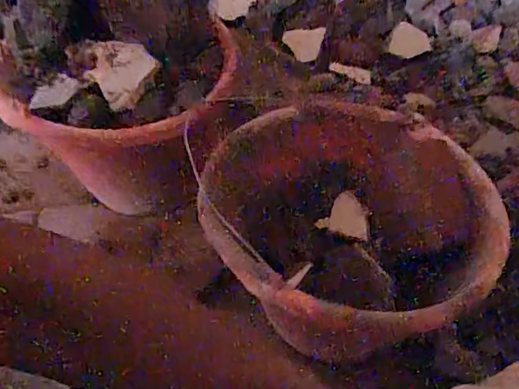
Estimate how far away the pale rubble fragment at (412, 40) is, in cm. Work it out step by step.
Opposite edges: (387, 47), (432, 48)
True size ≈ 6.4 cm
Apparent size = √((432 - 387)² + (48 - 47)²) = 45 px
Focal length ≈ 510 px
Distance from the camera = focal length × true size / apparent size = 510 × 6.4 / 45 = 72.5 cm
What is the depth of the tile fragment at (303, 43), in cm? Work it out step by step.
Opposite edges: (282, 38), (324, 38)
True size ≈ 6.4 cm
Apparent size = 324 - 282 = 42 px
Distance from the camera = focal length × true size / apparent size = 510 × 6.4 / 42 = 77.7 cm
